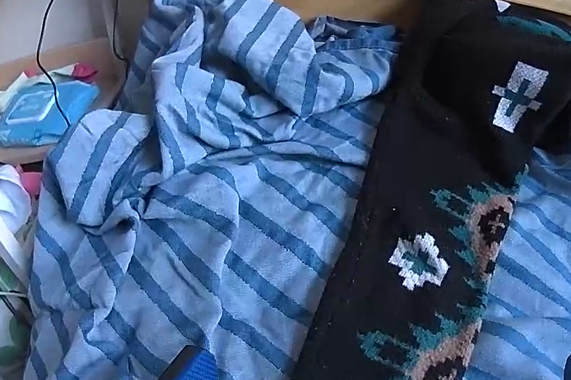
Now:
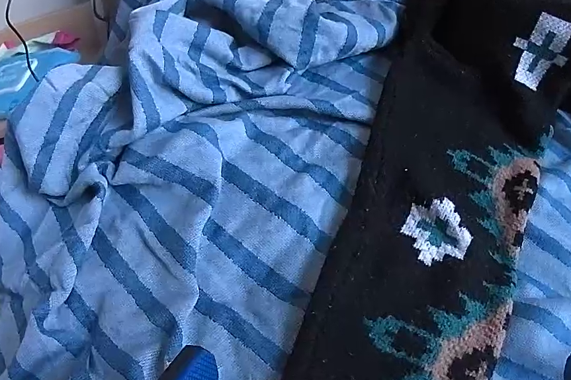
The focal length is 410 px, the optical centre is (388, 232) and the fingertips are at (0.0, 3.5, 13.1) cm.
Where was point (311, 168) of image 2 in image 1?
[314, 206]
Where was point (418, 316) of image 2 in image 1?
[401, 332]
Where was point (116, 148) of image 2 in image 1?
[146, 187]
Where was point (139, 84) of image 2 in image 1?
[166, 133]
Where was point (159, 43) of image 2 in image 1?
[181, 95]
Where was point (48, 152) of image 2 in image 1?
[85, 189]
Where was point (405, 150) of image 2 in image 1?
[395, 191]
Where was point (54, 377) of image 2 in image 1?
out of view
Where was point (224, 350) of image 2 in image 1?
[244, 358]
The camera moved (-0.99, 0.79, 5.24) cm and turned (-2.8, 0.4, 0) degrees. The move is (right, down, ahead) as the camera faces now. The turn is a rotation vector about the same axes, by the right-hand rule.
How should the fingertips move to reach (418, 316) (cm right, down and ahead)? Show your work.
Same point in image 1: (401, 332)
Lens distortion: small
With the camera's turn undone = (401, 332) rotated by (2.8, -0.4, 0) degrees = (398, 311)
Shift in x = 398 − 418 = -20 px
Pixels from centre = 398 − 388 = 10 px
Depth = (focal length × move right − pixels from centre × move ahead) ÷ shift = (410 × (-0.99) − 10 × 5.24) ÷ (-20) = (-405.9 − 52.4) ÷ (-20) = -458.3 ÷ (-20) = 22.9 cm
Right of the camera = (x − centre x) × depth ÷ focal length = (418 − 388) × 22.9 ÷ 410 = 1.7 cm
Down from the camera = (y − centre y) × depth ÷ focal length = (316 − 232) × 22.9 ÷ 410 = 4.7 cm
From the fingertips = (right, down, depth) − fingertips = (1.7, 4.7, 22.9) − (0.0, 3.5, 13.1) = (1.7, 1.2, 9.8) cm
If I closed now, would that point be between the fingertips? no
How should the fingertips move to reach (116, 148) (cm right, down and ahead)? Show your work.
Same point in image 1: (146, 187)
Lens distortion: too large to triangulate
Depth ≈ 23.6 cm
Right of the camera ≈ -19.1 cm
Down from the camera ≈ -5.9 cm
From the fingertips = (right, down, depth) − fingertips = (-19.1, -5.9, 23.6) − (0.0, 3.5, 13.1) = (-19.1, -9.4, 10.5) cm
If I closed now, would that point be between the fingertips? no
